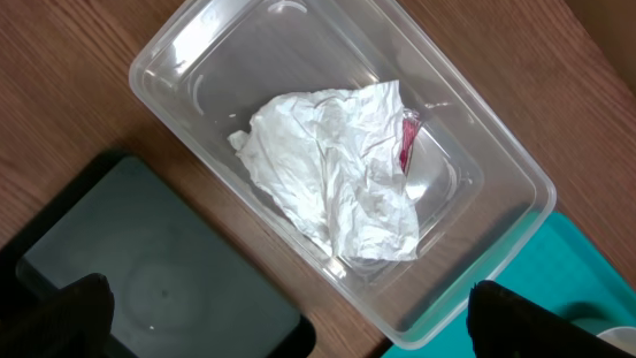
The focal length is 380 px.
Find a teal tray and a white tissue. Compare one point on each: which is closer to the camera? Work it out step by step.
Teal tray: pixel (558, 273), depth ~ 43.0 cm
White tissue: pixel (322, 143), depth ~ 33.7 cm
Comparison: 33.7 < 43.0
Closer: white tissue
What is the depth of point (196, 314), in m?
0.383
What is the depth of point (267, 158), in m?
0.331
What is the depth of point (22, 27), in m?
0.348
